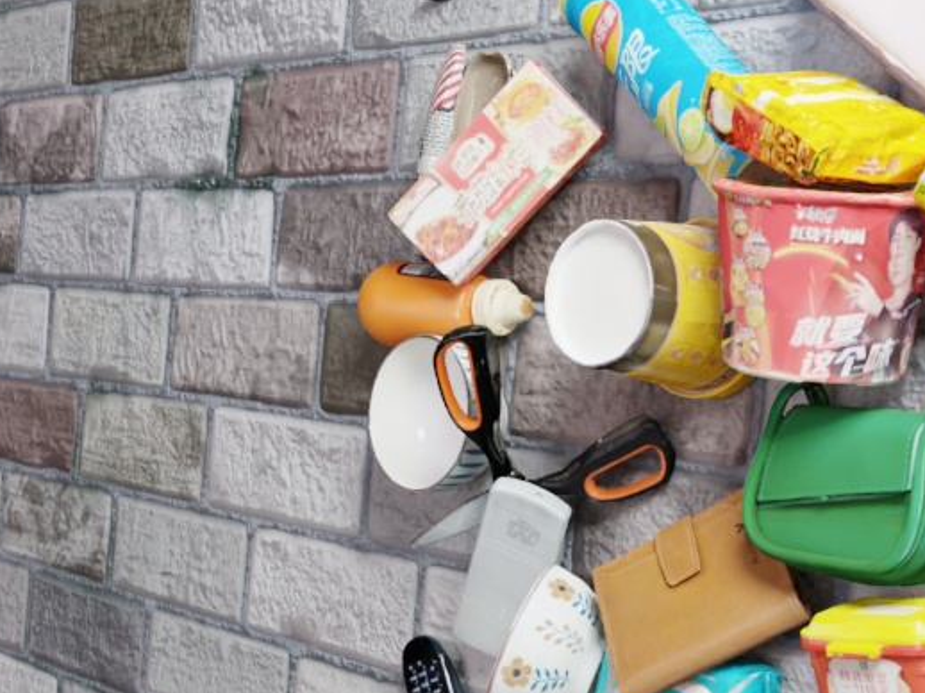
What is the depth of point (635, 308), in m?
0.989
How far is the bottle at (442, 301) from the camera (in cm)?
123.0
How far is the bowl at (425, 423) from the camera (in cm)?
122.0
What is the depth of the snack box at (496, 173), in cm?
116.8
